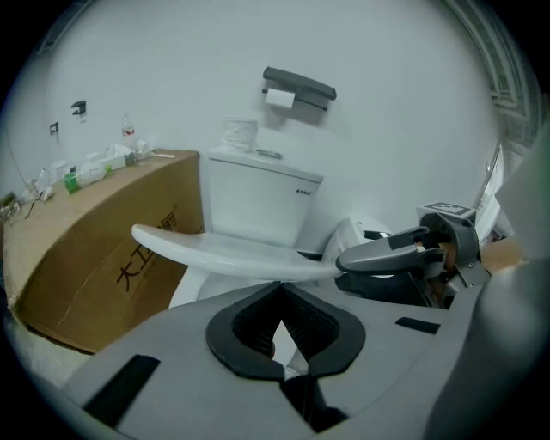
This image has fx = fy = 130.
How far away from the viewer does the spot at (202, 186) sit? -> 26.1in or so.
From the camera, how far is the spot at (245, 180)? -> The depth is 14.7in.
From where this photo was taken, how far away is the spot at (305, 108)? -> Estimated at 18.2in.
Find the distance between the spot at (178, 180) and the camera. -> I'd say 17.9in.
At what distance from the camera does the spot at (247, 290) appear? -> About 3.4in.
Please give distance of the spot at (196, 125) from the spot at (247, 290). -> It comes to 29.2in.
